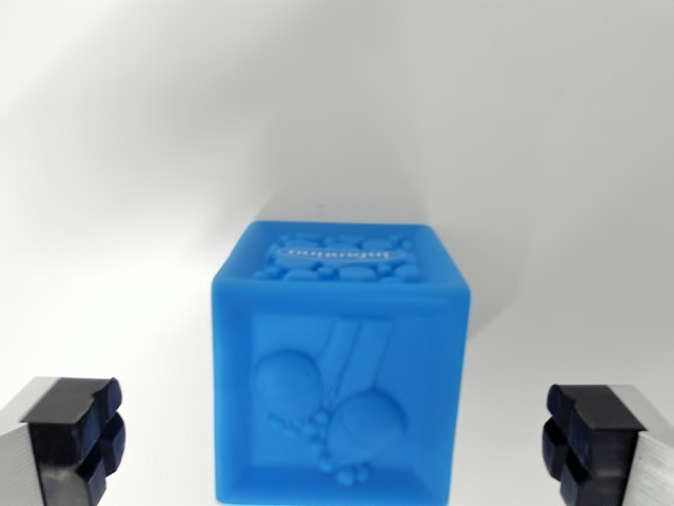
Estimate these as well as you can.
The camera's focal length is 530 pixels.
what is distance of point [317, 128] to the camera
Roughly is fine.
0.15 meters.
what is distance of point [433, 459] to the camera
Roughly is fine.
0.13 meters.
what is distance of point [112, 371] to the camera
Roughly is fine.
0.17 meters.
